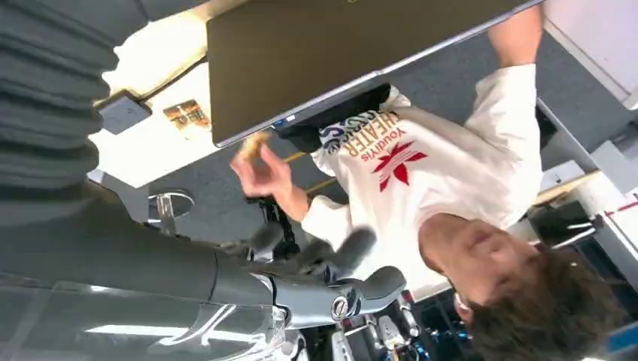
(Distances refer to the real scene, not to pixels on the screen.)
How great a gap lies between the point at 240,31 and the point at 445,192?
0.46 metres

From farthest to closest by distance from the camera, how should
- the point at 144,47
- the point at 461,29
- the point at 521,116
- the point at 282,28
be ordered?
the point at 521,116
the point at 144,47
the point at 282,28
the point at 461,29

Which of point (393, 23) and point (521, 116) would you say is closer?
point (393, 23)

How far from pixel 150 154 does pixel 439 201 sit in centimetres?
54.0

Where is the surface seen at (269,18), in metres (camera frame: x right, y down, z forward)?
(-0.050, -0.167, 0.329)

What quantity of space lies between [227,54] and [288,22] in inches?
2.59

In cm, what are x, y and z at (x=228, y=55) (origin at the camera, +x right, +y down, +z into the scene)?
(-8.7, -12.2, 30.9)

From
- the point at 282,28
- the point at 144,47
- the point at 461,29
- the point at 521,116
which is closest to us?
the point at 461,29

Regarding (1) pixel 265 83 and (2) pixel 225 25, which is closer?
(1) pixel 265 83

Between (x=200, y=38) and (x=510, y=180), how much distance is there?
55.1cm

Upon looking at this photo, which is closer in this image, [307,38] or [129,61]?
[307,38]

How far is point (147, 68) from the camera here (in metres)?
0.44

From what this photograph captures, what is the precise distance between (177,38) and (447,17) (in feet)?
1.11

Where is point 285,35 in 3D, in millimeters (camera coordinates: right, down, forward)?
(-31, -135, 297)

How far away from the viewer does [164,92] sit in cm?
47.6

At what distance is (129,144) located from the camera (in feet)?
1.78

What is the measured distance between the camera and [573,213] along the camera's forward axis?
2.56m

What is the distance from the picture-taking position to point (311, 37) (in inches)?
11.04

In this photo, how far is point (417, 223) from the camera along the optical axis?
62.2 cm

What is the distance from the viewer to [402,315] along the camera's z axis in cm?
394.1

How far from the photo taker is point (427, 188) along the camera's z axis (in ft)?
2.06

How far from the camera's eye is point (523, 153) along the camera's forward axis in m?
0.58

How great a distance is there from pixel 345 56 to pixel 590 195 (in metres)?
2.99
